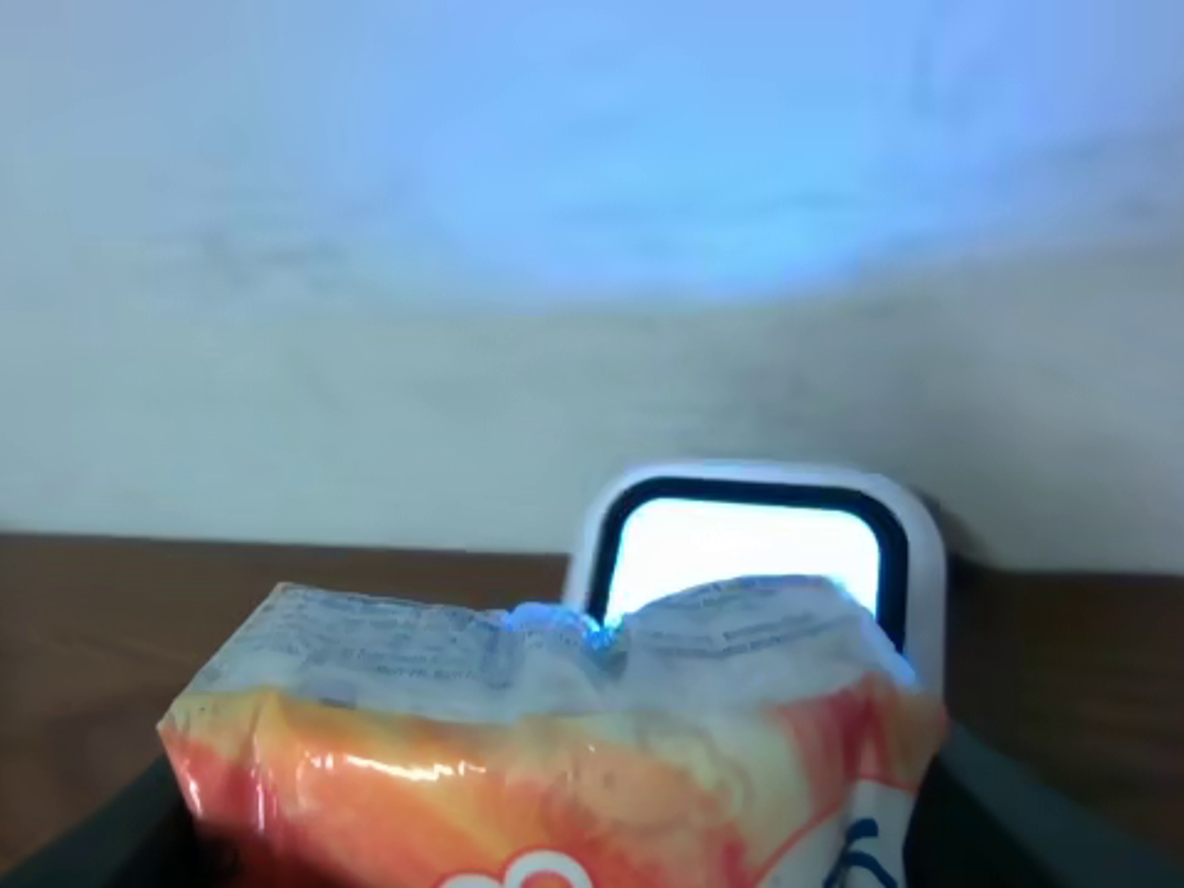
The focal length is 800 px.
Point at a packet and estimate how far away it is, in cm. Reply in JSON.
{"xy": [423, 743], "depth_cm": 6.4}
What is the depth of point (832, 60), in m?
0.16
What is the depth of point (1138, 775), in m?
0.20
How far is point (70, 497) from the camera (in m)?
0.38
